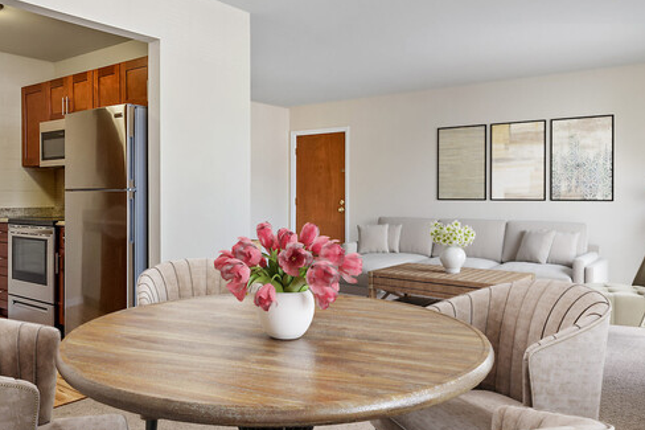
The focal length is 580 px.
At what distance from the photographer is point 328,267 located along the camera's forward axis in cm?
148

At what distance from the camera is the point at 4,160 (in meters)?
5.11

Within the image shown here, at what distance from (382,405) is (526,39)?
449 centimetres

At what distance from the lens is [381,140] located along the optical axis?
24.8 feet

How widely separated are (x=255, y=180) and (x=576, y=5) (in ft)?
15.8

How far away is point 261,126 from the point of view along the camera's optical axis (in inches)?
317

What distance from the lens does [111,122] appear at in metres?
3.52

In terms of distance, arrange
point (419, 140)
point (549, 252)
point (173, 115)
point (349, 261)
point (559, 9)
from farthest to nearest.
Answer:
point (419, 140)
point (549, 252)
point (559, 9)
point (173, 115)
point (349, 261)

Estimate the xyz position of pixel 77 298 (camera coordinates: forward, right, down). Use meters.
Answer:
(3.80, -1.64, 0.56)

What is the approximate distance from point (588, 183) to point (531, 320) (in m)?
4.68

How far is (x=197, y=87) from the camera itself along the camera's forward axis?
12.0 feet

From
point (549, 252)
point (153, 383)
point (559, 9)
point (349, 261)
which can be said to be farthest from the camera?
point (549, 252)

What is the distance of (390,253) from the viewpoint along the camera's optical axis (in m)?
6.75

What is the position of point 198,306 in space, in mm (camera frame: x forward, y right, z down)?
(1950, -420, 308)

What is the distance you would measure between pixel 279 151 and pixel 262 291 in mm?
7025

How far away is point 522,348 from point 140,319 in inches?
49.5

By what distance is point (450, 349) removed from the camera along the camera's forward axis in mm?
1455

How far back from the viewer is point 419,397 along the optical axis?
1.13 metres

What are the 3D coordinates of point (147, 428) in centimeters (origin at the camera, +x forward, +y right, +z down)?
(208, -64, 77)

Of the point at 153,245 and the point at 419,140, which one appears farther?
the point at 419,140

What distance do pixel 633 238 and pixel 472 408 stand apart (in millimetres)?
4958

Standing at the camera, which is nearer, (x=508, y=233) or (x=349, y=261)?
(x=349, y=261)
